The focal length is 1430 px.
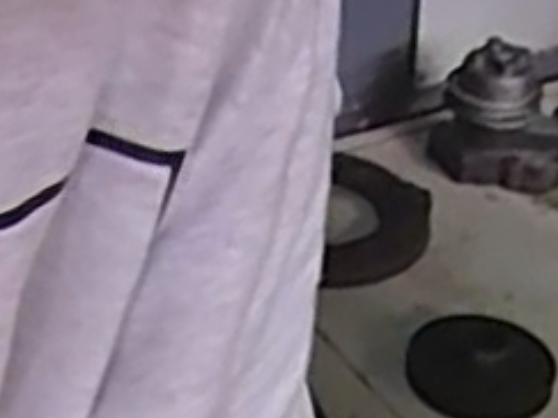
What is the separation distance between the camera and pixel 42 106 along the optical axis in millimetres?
255

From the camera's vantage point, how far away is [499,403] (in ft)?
4.420

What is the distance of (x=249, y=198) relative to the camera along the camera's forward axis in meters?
0.294

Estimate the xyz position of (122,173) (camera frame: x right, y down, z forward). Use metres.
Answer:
(-0.030, -0.007, 0.272)

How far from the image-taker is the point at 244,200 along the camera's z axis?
0.293m

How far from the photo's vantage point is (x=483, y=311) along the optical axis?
1.439 meters

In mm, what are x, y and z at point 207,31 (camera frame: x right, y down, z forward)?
(-13, -32, 259)

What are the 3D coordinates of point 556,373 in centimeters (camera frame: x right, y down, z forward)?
(26.2, 15.5, 136.1)

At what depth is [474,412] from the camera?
1336 millimetres

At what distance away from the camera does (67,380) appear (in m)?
0.293

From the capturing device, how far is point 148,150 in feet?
0.886

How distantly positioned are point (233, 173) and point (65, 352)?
50 mm

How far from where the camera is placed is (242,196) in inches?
11.51
